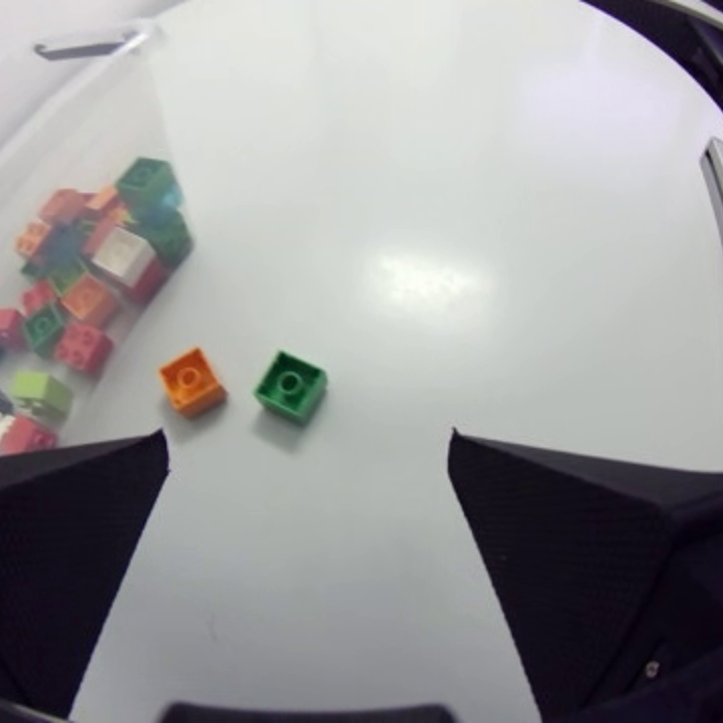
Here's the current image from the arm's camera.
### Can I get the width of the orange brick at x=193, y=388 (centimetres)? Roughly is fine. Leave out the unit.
3

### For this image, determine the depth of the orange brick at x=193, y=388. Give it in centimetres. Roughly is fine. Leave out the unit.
27

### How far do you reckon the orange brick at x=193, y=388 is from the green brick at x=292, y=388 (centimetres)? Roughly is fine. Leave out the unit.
6

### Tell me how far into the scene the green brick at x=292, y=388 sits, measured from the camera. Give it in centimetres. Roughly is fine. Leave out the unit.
27

